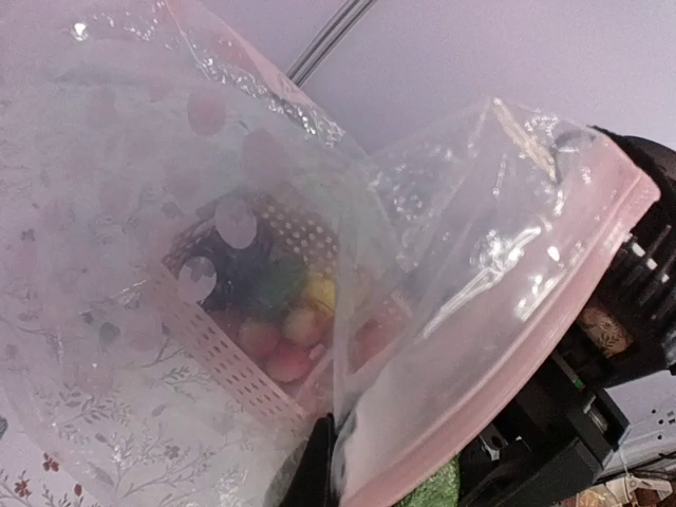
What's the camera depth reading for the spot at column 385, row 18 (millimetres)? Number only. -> 568
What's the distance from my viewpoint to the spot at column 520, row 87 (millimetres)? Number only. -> 475
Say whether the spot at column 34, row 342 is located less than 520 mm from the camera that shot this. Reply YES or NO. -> YES.
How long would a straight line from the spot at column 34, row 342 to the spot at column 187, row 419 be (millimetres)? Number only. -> 151
